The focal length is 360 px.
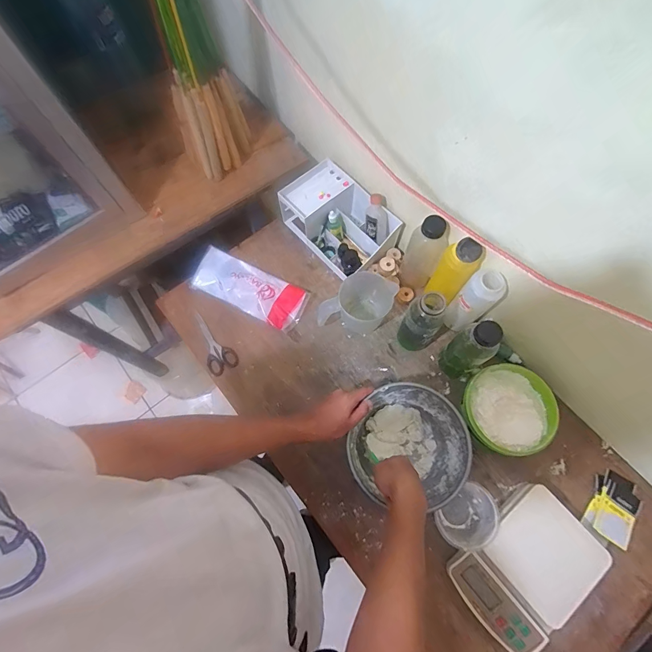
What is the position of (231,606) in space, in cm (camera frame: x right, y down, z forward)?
(-8.0, 23.8, 30.7)

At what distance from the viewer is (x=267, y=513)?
0.460 metres

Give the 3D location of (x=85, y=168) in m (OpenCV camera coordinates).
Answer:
(-0.447, -0.291, 0.673)

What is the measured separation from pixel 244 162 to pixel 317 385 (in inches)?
20.58

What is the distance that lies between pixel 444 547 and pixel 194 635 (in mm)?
515

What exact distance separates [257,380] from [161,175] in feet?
1.666

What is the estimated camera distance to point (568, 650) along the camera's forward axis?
1.887ft

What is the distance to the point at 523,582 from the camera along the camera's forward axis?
22.30 inches

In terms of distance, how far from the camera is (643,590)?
59.1 centimetres

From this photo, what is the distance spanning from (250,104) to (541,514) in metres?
1.037

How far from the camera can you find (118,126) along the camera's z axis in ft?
3.192

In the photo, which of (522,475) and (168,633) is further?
(522,475)

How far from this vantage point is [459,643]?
559 millimetres

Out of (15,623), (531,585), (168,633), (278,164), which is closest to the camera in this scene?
(15,623)

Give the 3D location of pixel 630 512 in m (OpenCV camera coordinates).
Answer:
(0.531, 0.325, 0.632)

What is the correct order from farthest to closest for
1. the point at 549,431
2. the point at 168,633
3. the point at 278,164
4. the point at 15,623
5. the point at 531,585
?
1. the point at 278,164
2. the point at 549,431
3. the point at 531,585
4. the point at 168,633
5. the point at 15,623

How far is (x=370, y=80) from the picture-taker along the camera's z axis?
0.600 meters

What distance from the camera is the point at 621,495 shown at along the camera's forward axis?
2.108 ft

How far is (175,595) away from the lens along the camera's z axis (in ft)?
0.873

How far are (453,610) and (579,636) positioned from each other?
19.3 cm

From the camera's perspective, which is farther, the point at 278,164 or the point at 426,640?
the point at 278,164

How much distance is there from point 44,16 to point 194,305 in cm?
65.7

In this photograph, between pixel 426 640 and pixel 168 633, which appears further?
pixel 426 640
